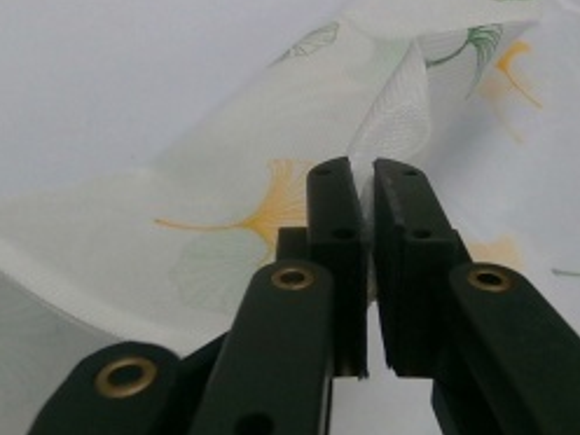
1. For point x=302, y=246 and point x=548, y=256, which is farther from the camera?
Point x=548, y=256 sits farther back.
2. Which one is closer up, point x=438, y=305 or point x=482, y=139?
Point x=438, y=305 is closer to the camera.
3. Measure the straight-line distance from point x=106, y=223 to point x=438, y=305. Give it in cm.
Approximately 15.5 centimeters.
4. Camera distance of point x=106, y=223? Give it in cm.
20.2 centimeters.
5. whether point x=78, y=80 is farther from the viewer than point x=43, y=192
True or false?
True
